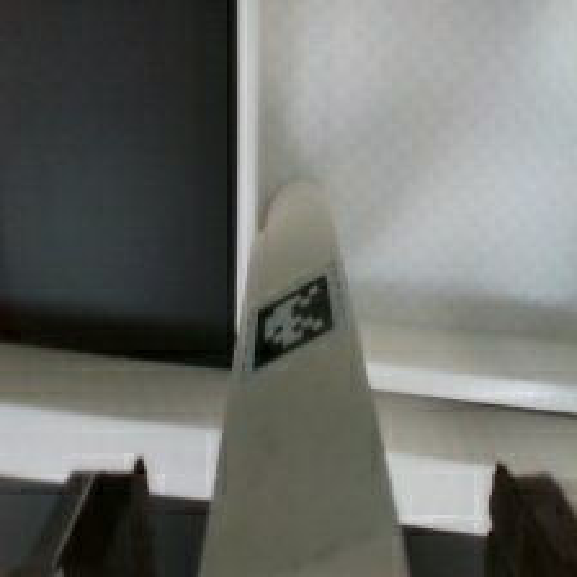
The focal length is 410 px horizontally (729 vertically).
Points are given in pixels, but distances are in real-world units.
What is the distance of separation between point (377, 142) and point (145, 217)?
104 millimetres

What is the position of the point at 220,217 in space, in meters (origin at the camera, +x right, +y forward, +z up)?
(-0.033, 0.183, 0.017)

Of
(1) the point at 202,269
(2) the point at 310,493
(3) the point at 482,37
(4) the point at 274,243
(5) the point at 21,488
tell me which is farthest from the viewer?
(5) the point at 21,488

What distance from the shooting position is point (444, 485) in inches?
7.05

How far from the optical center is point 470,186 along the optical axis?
17.8cm

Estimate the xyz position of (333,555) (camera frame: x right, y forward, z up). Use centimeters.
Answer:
(0.6, 5.9, -2.2)

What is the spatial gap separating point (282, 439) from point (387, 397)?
0.132 m

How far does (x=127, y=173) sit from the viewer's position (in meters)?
0.179

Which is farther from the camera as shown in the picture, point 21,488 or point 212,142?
point 21,488

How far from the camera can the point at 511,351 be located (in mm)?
189

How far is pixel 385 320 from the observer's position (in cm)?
19.1

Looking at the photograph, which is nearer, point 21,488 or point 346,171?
point 346,171

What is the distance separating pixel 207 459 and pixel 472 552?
0.144 meters

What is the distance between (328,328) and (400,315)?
10.3 centimetres

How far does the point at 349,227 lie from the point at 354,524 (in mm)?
127

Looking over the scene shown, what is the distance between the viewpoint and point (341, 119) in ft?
0.566

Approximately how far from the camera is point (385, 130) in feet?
0.568

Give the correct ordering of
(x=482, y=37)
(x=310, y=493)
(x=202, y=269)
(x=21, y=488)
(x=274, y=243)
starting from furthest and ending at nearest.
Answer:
(x=21, y=488) > (x=202, y=269) > (x=482, y=37) > (x=274, y=243) > (x=310, y=493)

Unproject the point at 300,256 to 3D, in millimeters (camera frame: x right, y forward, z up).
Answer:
(2, 129, 5)

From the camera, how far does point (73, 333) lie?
0.637 ft

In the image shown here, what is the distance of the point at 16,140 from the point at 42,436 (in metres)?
0.073

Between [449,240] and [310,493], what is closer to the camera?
[310,493]

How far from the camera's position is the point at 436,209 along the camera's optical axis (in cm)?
18.0
